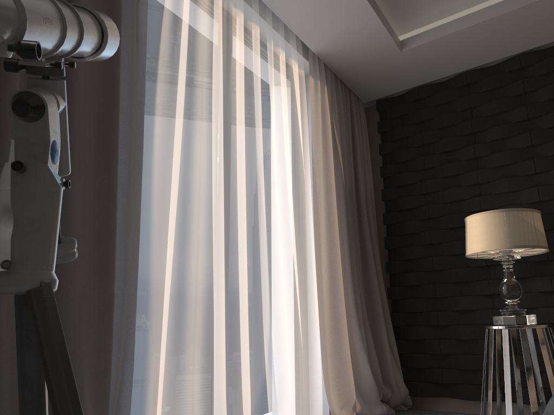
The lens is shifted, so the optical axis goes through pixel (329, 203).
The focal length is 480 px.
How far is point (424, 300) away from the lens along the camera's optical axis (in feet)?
11.7

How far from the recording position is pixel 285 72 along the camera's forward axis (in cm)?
297

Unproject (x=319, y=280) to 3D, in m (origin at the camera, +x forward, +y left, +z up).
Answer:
(3.02, 0.06, -0.49)

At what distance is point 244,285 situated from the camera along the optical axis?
2254 mm

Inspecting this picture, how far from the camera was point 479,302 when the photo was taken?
131 inches

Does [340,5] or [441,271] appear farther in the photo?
[441,271]

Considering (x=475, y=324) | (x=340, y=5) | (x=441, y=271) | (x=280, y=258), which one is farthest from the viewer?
(x=441, y=271)

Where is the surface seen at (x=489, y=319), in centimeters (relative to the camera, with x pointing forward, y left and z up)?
(325, -109, -80)

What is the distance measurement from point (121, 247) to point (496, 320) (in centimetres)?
207

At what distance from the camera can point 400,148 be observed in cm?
393

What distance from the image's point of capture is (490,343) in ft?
8.62

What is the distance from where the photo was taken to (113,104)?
1604 millimetres

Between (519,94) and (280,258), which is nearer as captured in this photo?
(280,258)

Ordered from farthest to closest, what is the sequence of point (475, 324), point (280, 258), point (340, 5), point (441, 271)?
point (441, 271), point (475, 324), point (340, 5), point (280, 258)

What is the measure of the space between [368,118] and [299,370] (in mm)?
2355

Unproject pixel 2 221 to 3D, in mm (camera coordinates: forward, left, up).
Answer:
(729, 501, -28)

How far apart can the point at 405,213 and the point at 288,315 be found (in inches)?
59.1

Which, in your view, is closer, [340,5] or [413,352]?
[340,5]

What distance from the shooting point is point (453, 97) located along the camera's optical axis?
3.71 m

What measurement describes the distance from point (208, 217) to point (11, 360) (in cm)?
105

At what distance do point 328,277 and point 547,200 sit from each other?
5.12 feet

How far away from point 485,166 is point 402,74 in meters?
0.95

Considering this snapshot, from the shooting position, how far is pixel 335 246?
10.4 feet
